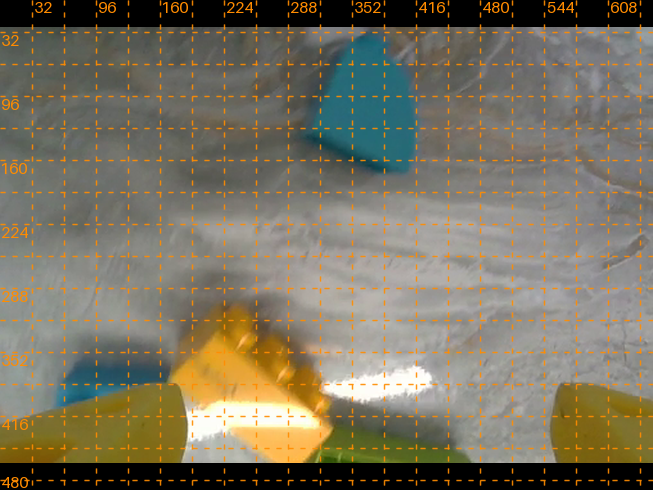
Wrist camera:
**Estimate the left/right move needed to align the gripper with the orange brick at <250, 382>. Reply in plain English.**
Probably 0.034 meters to the left.

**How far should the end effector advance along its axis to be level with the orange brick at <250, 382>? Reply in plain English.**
0.041 meters ahead.

